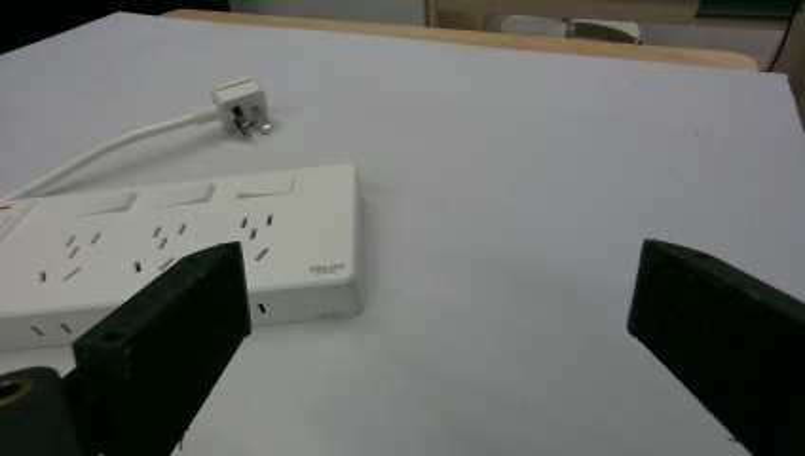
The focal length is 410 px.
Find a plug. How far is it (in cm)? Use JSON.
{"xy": [238, 95], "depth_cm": 29.7}
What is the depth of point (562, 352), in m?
0.17
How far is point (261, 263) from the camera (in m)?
0.18
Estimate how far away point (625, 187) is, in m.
0.23
